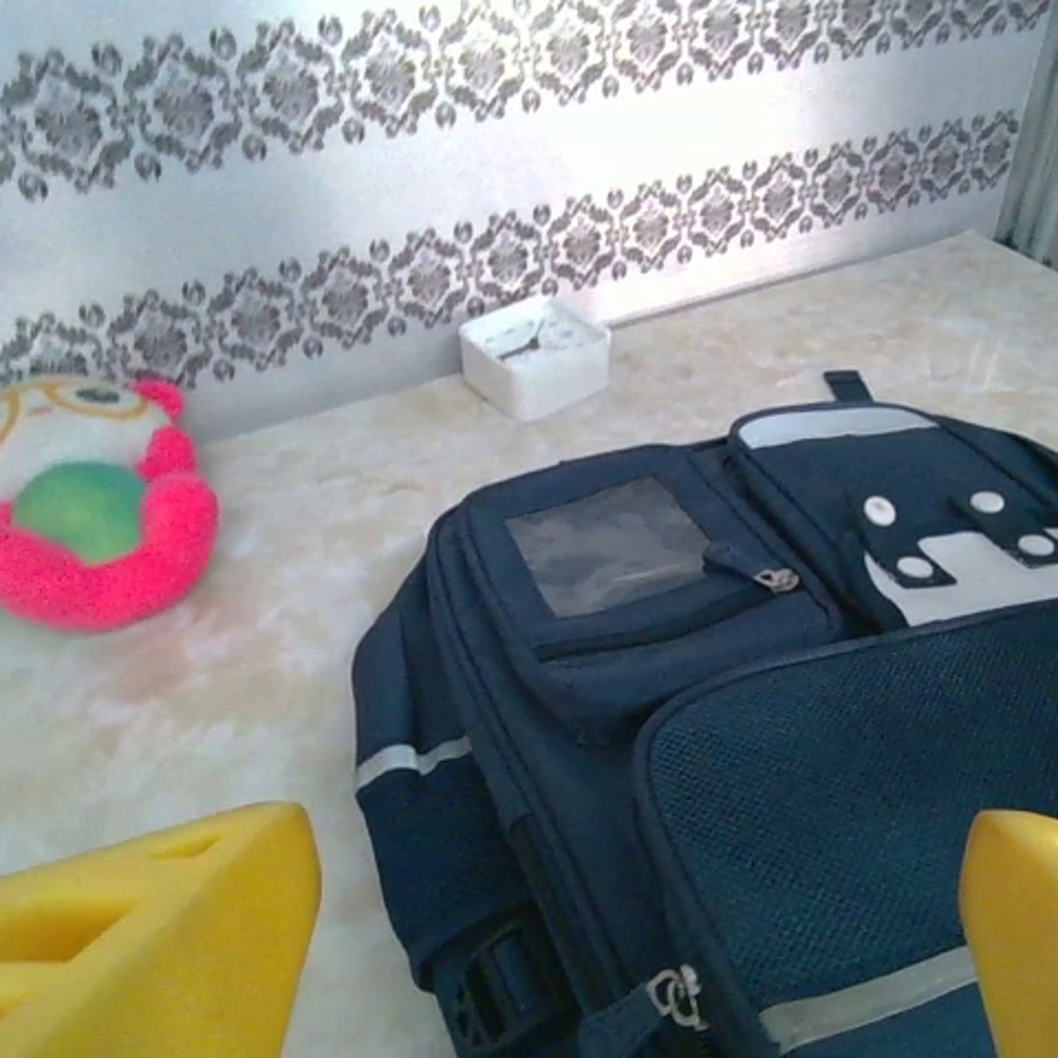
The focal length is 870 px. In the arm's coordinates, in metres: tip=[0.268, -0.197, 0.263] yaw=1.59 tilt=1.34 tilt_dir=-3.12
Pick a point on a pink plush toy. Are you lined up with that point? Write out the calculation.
Pink plush toy: at (65, 521)
Spot straight below the gripper: below the picture
Offset right in the picture ~ -0.288 m
Offset up in the picture ~ 0.286 m
Picture right, in the arm's axes = (cos(yaw), sin(yaw)) = (cos(1.59), sin(1.59)) = (-0.019, 1.000)
Picture up, in the arm's axes = (-sin(yaw), cos(yaw)) = (-1.000, -0.019)
Move = offset right * picture right + offset up * picture up = -0.288 * (-0.019, 1.000) + 0.286 * (-1.000, -0.019) = (-0.281, -0.293) m
New position = tip + move = (0.268, -0.197) + (-0.281, -0.293) = (-0.013, -0.490) m
Distance to move = sqrt((-0.281)**2 + (-0.293)**2) = 0.406 m
Lined up (within 0.02 m)? 0.406 >= 0.02, so no
